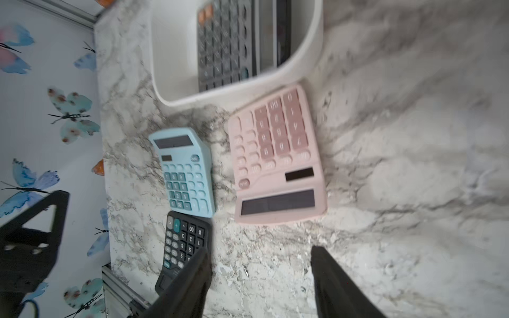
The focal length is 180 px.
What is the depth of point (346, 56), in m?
0.19
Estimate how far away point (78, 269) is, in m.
0.55
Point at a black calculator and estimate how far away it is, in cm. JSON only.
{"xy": [188, 231], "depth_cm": 32.4}
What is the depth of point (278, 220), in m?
0.20
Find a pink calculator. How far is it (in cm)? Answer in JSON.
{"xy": [280, 184], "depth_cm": 21.2}
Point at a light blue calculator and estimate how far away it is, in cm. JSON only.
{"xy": [184, 154], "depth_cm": 29.6}
